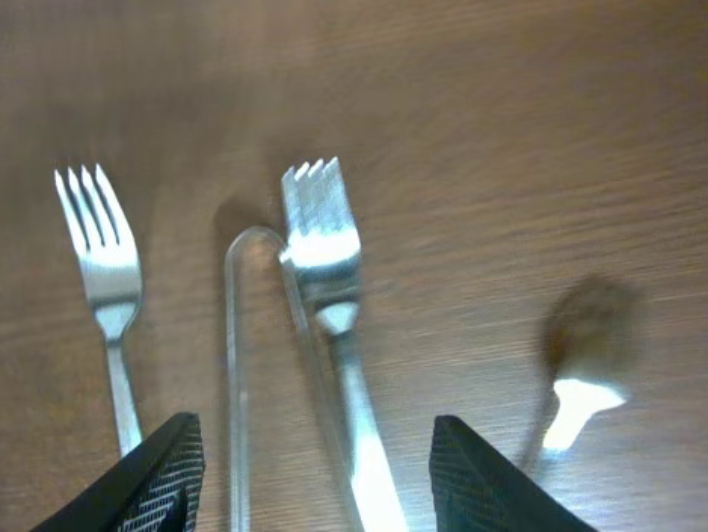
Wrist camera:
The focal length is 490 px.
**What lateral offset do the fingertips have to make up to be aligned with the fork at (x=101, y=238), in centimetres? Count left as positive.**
9.0

